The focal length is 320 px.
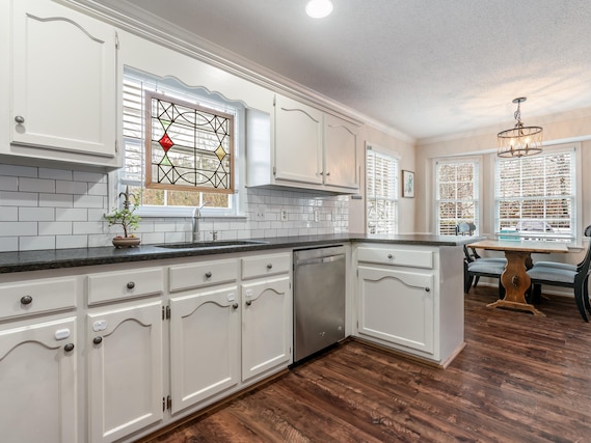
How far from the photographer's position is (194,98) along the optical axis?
7.87ft

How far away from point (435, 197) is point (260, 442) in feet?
15.9

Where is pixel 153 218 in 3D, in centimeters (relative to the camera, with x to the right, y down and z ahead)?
(-96, -2, 212)

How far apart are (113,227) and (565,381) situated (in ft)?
10.1

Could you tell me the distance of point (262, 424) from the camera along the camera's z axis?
169 cm

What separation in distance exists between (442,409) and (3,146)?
8.44ft

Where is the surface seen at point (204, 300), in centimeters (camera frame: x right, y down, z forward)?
(-50, 43, 173)

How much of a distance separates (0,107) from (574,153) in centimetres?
586

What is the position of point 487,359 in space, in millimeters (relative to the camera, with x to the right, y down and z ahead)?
(1472, 1061, 2474)

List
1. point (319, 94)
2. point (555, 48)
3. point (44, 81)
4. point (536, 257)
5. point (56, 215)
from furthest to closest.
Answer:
point (536, 257)
point (319, 94)
point (555, 48)
point (56, 215)
point (44, 81)

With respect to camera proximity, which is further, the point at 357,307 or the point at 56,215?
the point at 357,307

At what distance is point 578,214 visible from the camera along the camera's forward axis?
14.3 feet

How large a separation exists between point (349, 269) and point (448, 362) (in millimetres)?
1000

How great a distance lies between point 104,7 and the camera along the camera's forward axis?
184 cm

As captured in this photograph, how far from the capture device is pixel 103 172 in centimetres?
188

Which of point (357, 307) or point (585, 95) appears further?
point (585, 95)

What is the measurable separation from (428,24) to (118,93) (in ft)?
6.77

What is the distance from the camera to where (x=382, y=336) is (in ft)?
8.58

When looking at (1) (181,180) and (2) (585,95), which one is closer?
(1) (181,180)

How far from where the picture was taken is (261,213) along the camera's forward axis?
9.30 ft

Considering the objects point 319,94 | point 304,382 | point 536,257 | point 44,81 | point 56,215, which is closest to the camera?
point 44,81

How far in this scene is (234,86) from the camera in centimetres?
224

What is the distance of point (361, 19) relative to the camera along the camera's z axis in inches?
84.9
